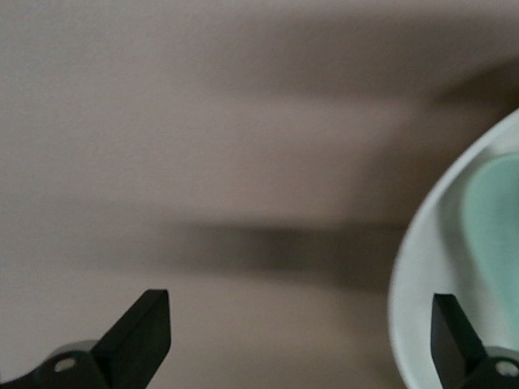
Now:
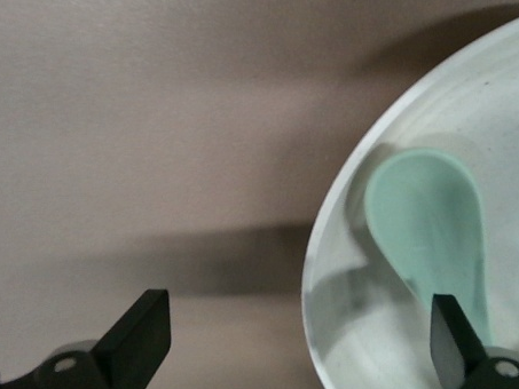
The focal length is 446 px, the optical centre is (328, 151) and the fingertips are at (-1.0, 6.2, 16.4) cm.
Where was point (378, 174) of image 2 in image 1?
[479, 172]
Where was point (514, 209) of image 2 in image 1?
out of view
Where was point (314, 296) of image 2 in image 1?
[403, 285]
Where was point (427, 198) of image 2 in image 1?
[513, 201]
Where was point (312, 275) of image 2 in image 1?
[404, 264]
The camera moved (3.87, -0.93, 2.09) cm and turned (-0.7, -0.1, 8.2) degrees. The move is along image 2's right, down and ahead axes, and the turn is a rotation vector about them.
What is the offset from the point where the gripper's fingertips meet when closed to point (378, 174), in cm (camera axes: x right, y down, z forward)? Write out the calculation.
Match in image 1: (479, 172)
Lens distortion: small
Without the rotation = (479, 172) rotated by (0.7, 0.1, -8.2) degrees = (481, 145)
Disparity in x = 481 - 378 = 103 px
Pixels from centre = 481 - 328 = 153 px
Depth = (focal length * move right - pixels from centre * move ahead) / disparity = (446 * 3.87 - 153 * 2.09) / 103 = (1726.02 - 319.77) / 103 = 1406.25 / 103 = 13.7 cm
Right of the camera = (x - centre x) * depth / focal length = (378 - 328) * 13.7 / 446 = 1.5 cm
Down from the camera = (y - centre y) * depth / focal length = (174 - 151) * 13.7 / 446 = 0.7 cm
Offset = (right, down, depth) - fingertips = (1.5, 0.7, 13.7) - (-1.0, 6.2, 16.4) = (2.5, -5.5, -2.7) cm
Between the fingers? no
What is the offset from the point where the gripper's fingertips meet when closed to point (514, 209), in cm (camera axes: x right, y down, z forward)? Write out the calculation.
Match in image 1: out of view, so can't triangulate
Depth by eye ≈ 15.5 cm
Right of the camera = (x - centre x) * depth / focal length = (514 - 328) * 15.5 / 446 = 6.5 cm
Down from the camera = (y - centre y) * depth / focal length = (209 - 151) * 15.5 / 446 = 2.0 cm
Offset = (right, down, depth) - fingertips = (6.5, 2.0, 15.5) - (-1.0, 6.2, 16.4) = (7.5, -4.2, -0.9) cm
Between the fingers? no
